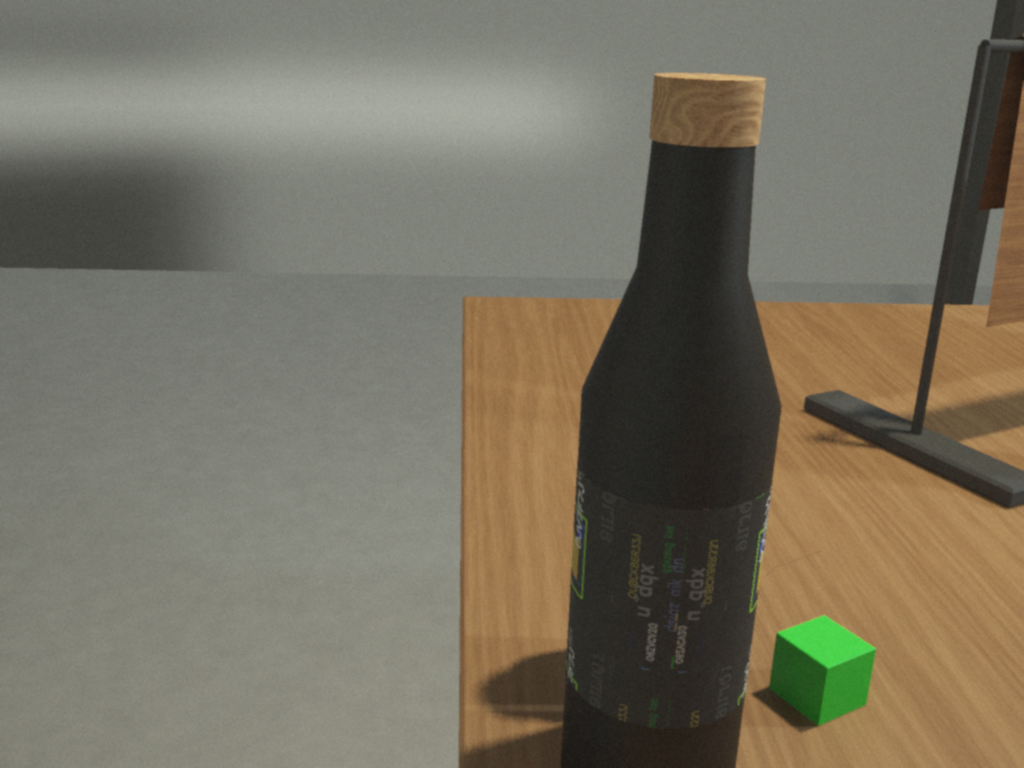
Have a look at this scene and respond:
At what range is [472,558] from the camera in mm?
489

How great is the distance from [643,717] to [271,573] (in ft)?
6.650

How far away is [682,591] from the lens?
0.979 ft

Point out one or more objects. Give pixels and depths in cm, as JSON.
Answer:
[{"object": "bottle", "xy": [675, 457], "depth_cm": 28.4}]

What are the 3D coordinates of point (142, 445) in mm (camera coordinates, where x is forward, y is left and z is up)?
(2861, 1034, -172)

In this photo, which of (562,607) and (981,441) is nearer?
(562,607)

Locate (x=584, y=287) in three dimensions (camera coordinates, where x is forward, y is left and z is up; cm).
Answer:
(467.1, -33.1, 44.1)

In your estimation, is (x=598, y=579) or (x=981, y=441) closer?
(x=598, y=579)

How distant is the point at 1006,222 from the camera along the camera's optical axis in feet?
1.925

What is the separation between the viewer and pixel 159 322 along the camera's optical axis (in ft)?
13.012

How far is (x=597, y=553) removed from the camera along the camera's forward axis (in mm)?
308

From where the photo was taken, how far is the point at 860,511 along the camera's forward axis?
1.800 feet

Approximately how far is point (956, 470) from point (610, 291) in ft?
13.338

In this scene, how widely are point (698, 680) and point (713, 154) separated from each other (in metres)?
0.156

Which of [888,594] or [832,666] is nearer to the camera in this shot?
[832,666]

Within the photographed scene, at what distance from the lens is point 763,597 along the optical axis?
0.464 metres

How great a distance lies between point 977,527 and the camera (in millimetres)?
535

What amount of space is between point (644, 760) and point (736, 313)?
0.470 feet
